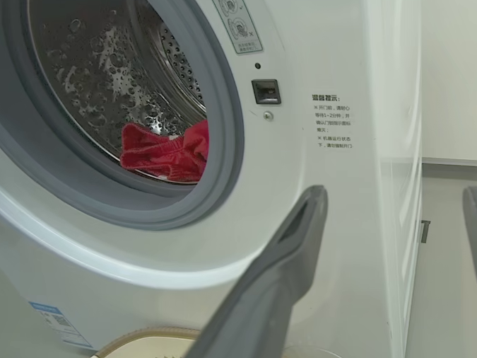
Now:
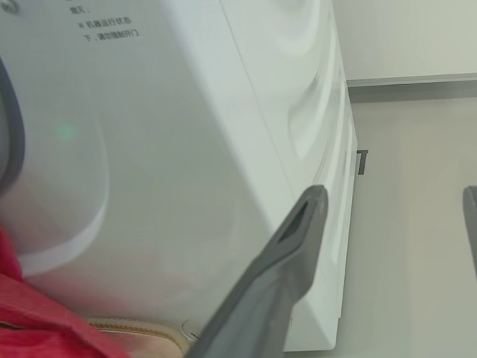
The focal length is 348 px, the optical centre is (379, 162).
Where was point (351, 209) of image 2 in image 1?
[415, 274]
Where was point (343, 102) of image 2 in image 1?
[418, 178]
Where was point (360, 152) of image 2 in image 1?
[424, 222]
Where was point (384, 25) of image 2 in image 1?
[456, 115]
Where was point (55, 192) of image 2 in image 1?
[233, 230]
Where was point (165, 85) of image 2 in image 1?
[354, 176]
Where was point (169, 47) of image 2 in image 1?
[366, 156]
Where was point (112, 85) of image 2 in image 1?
[320, 172]
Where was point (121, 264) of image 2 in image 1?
hidden
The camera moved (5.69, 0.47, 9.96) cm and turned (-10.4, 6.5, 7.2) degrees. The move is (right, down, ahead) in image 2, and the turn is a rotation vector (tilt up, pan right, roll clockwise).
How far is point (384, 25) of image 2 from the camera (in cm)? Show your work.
Same point in image 1: (456, 115)
Lens distortion: small
Without the rotation = (456, 115) rotated by (10.4, -6.5, -7.2) degrees = (407, 43)
Parallax in x = 407 − 384 = 23 px
Pixels from centre = 407 − 379 = 28 px
Depth = (focal length × move right − pixels from centre × move ahead) ÷ parallax = (348 × 5.69 − 28 × 9.96) ÷ 23 = (1980.12 − 278.88) ÷ 23 = 1701.24 ÷ 23 = 74.0 cm
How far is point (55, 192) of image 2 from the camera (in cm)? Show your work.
Same point in image 1: (233, 230)
Lens distortion: too large to triangulate
Depth ≈ 25.4 cm
